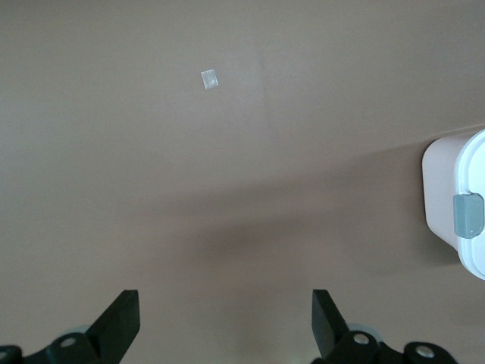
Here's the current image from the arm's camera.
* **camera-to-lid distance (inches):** 16
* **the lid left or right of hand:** right
